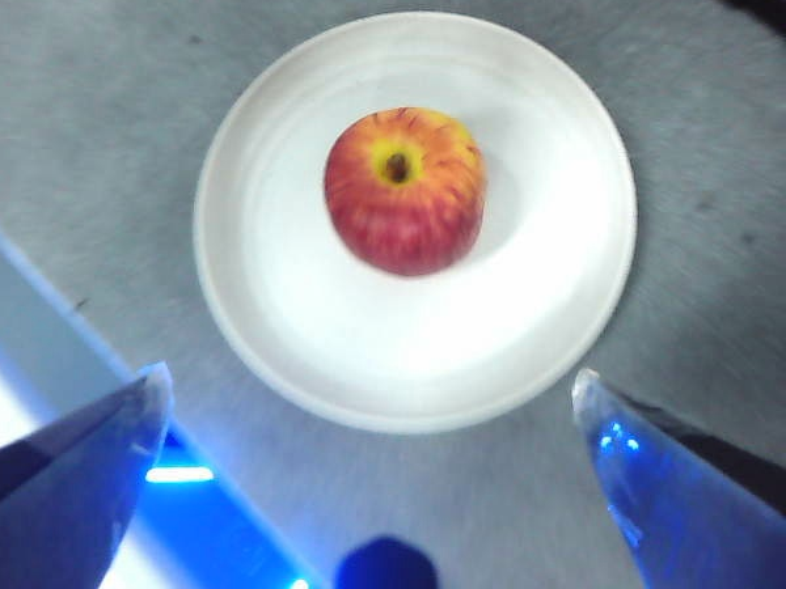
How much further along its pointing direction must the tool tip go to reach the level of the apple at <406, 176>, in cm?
About 11.1 cm
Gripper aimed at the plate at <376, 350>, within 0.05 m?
No
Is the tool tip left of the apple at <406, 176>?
Yes
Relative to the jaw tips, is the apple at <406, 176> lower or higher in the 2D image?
Higher
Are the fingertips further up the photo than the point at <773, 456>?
Yes
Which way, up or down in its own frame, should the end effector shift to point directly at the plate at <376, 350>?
Down
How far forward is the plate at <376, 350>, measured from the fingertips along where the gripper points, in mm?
About 134 mm
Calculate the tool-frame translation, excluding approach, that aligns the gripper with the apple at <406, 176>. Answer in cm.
Right: 1.2 cm, then up: 2.5 cm
